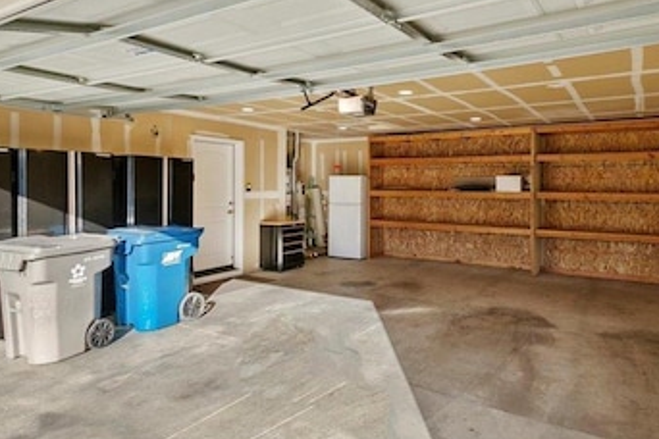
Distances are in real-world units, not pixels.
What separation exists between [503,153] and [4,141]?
6744mm

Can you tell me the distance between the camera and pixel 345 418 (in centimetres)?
277

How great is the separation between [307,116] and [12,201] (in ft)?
11.4

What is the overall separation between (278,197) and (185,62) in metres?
4.69

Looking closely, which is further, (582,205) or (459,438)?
(582,205)

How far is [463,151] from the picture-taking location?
307 inches

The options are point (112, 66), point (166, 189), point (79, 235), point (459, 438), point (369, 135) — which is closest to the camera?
point (459, 438)

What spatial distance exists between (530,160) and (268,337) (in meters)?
4.96

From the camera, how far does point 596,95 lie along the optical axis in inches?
181

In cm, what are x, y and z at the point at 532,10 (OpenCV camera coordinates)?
(105, -108, 217)

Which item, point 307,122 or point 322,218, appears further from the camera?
point 322,218

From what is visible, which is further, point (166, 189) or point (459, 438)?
point (166, 189)

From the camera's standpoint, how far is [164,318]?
4.57 meters

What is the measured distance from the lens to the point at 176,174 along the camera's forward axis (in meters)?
5.59

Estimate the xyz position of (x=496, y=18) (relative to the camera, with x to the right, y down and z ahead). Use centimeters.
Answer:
(90, -109, 228)

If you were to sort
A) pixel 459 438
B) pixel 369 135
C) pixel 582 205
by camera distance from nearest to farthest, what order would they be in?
pixel 459 438
pixel 582 205
pixel 369 135

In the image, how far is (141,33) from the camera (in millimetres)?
2497

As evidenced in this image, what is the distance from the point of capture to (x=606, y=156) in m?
6.28

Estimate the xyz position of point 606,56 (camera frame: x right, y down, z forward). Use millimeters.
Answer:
(2081, -1232, 3155)

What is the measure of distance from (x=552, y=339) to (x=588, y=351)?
0.35 metres

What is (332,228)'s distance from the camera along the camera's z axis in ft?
28.2

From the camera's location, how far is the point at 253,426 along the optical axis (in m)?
2.72

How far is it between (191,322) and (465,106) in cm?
395
